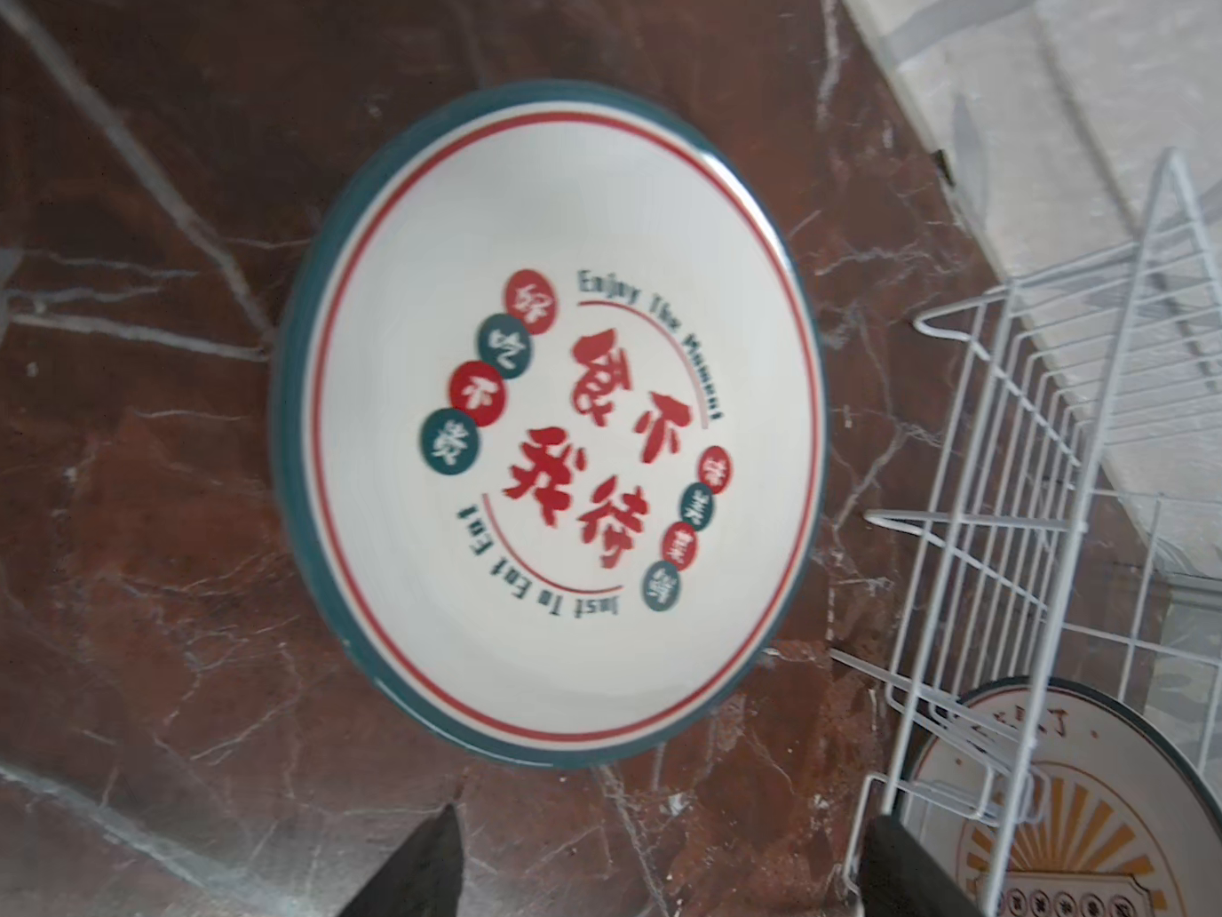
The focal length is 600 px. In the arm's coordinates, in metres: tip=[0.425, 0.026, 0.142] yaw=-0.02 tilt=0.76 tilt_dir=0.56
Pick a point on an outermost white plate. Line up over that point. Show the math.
Outermost white plate: pixel (548, 371)
Going straight down, the gripper lands at: (448, 673)
Offset right in the image: about 0.039 m
Offset up in the image: about 0.084 m
Image right, in the arm's axes = (cos(yaw), sin(yaw)) = (cos(-0.02), sin(-0.02)) = (1.000, -0.020)
Image up, in the arm's axes = (-sin(yaw), cos(yaw)) = (0.020, 1.000)
Move = offset right * image right + offset up * image up = 0.039 * (1.000, -0.020) + 0.084 * (0.020, 1.000) = (0.041, 0.083) m
New position = tip + move = (0.425, 0.026) + (0.041, 0.083) = (0.466, 0.109) m
Distance to move = sqrt(0.041^2 + 0.083^2) = 0.093 m
Lined up already (within 0.02 m)? 0.093 >= 0.02, so no
